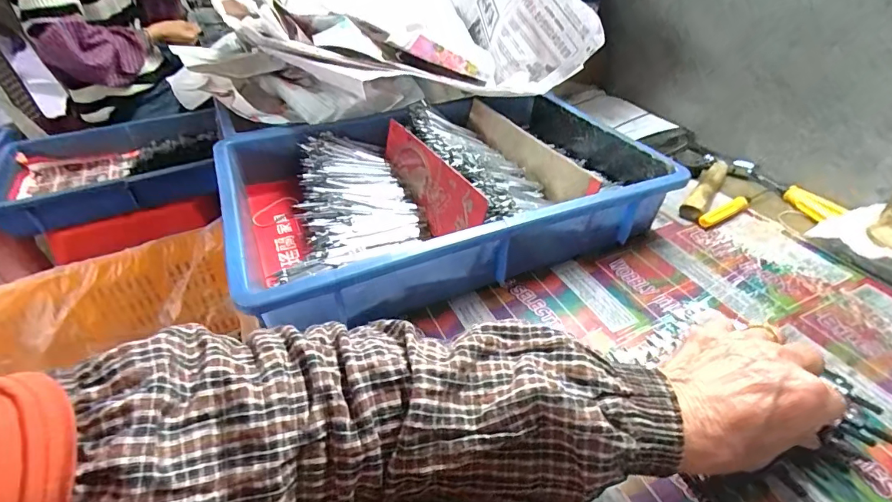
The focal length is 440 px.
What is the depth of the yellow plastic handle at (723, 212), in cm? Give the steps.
Opposite edges: (699, 225), (748, 200)
Actual size ~ 6.4 cm
Size in the image = sqrt((748 - 699)**2 + (225 - 200)**2) = 55 px
Depth = focal length * actual size / size in the image = 440 * 6.4 / 55 = 51.2 cm
